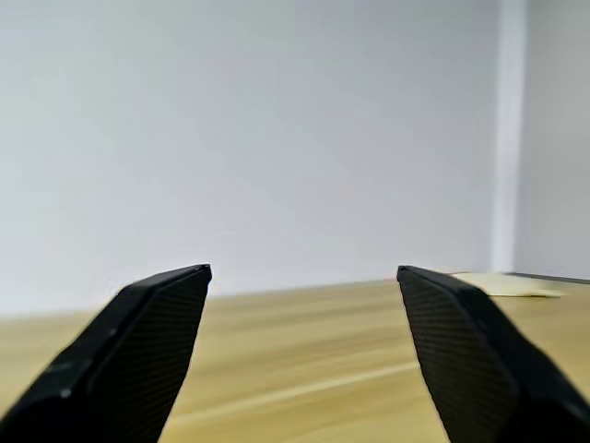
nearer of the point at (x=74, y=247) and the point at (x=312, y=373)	point at (x=312, y=373)
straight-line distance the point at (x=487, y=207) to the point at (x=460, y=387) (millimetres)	912
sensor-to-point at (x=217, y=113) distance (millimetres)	557
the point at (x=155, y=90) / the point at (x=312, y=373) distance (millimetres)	554
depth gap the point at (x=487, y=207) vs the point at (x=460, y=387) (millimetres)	747
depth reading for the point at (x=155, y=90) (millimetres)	520
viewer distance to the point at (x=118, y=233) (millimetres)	526
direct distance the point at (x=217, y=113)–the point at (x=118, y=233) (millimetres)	299
